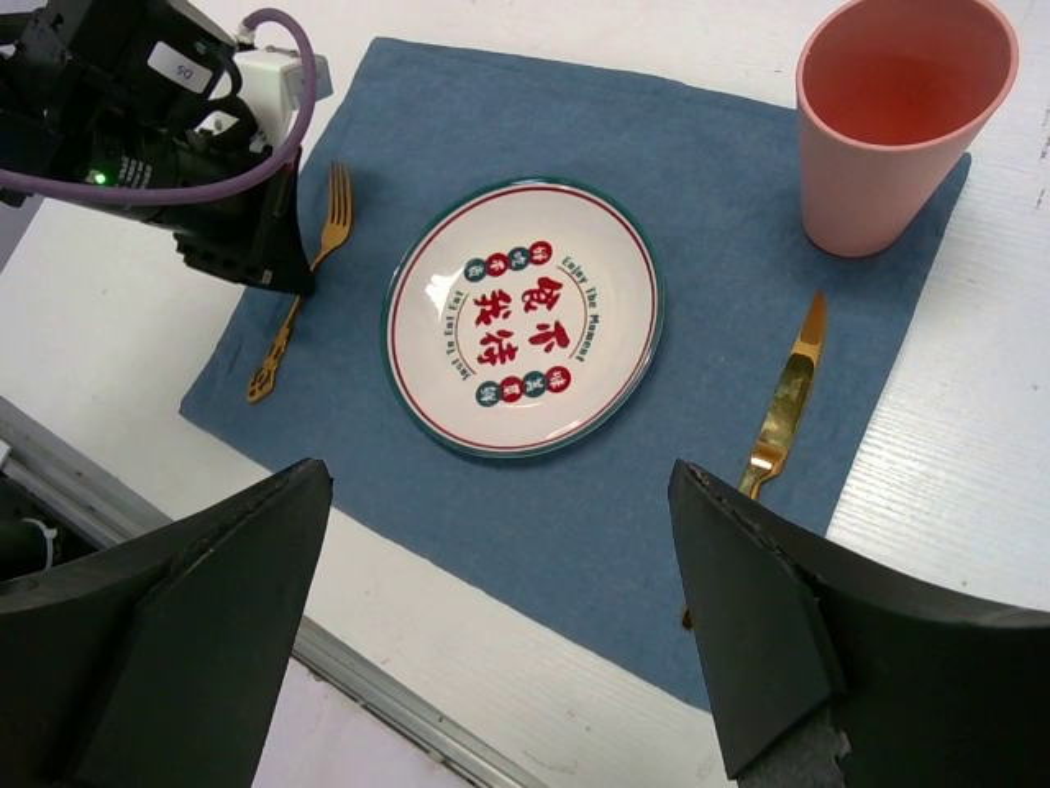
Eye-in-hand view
| width of the plate seen at (525, 314) in scene | 19 cm |
